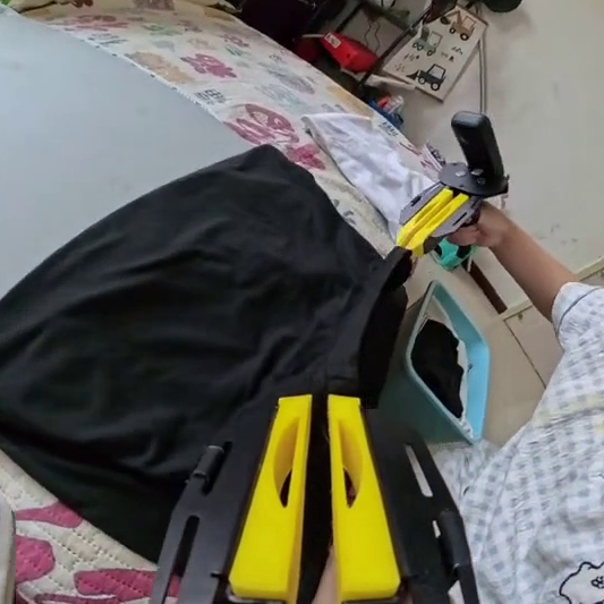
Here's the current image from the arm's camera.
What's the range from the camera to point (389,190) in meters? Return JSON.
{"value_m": 0.862}
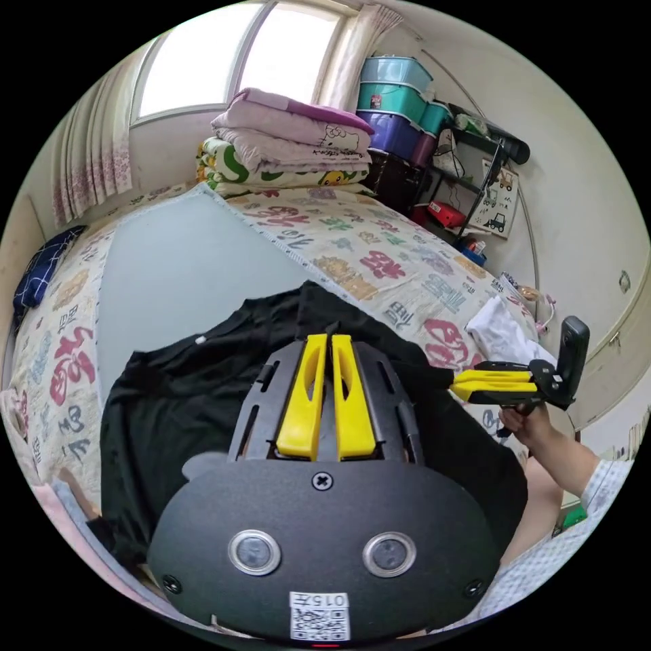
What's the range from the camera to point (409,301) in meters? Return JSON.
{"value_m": 0.530}
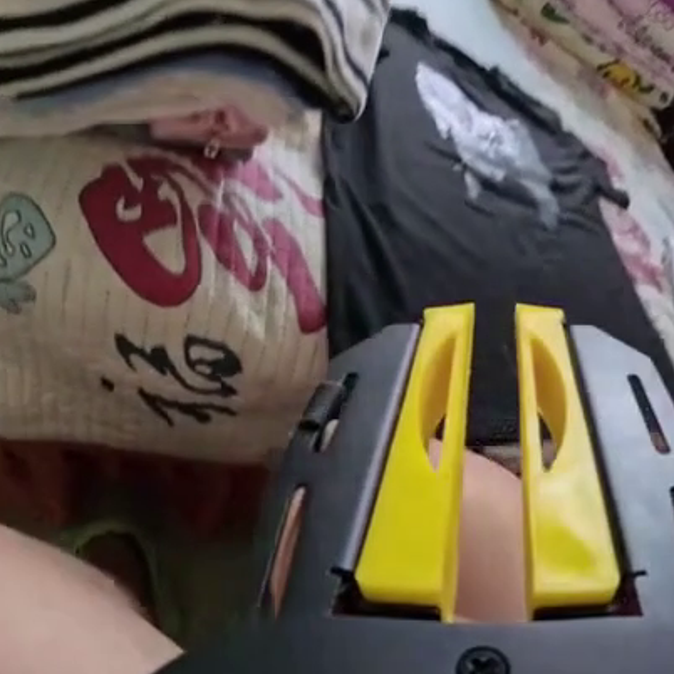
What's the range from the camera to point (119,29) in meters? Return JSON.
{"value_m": 0.248}
